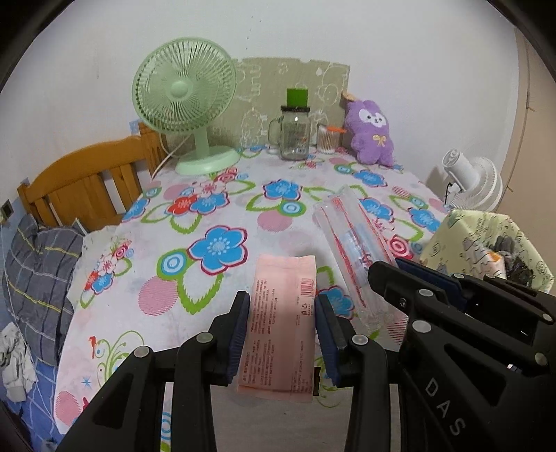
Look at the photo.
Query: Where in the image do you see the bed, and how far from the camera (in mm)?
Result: not found
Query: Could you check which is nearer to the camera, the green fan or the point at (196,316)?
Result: the point at (196,316)
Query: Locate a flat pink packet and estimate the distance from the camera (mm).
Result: (280,312), 113 mm
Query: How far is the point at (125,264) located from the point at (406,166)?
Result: 903 mm
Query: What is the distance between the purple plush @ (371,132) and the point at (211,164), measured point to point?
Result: 423 mm
